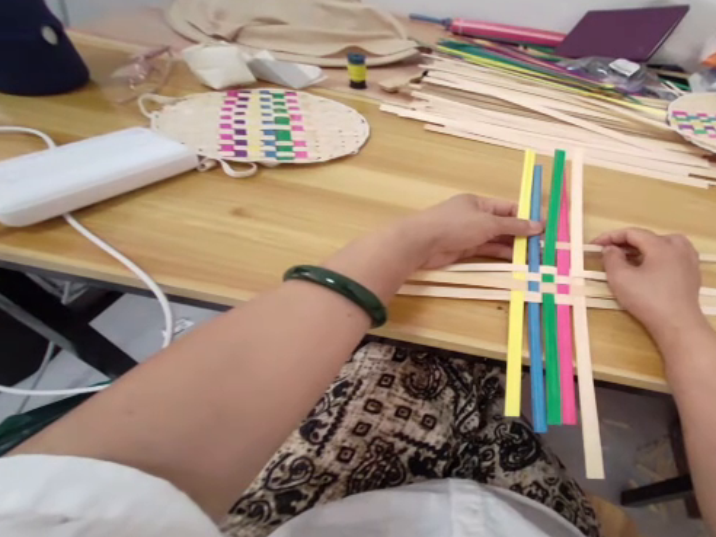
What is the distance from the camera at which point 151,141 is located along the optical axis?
472mm

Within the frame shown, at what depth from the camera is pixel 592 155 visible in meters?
0.48

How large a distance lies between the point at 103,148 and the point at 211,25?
15.86 inches

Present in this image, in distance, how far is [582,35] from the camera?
2.149 ft

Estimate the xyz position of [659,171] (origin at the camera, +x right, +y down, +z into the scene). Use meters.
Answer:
(0.349, -0.154, 0.467)

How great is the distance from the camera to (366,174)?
469mm

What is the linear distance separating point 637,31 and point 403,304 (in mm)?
648

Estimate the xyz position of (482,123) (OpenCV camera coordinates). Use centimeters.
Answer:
(14.6, -22.7, 52.7)

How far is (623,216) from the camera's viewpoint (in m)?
0.43

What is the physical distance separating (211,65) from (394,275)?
0.42m

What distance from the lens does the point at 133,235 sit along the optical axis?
0.42 metres

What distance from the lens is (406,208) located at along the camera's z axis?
1.391 feet

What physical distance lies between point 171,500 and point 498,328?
0.22m

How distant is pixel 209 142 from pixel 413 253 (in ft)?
0.94

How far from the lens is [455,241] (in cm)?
32.2

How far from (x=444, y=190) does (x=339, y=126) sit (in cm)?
17.0

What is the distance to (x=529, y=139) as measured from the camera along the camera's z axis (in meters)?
0.50

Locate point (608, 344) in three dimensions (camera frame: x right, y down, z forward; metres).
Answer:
(0.187, 0.078, 0.312)
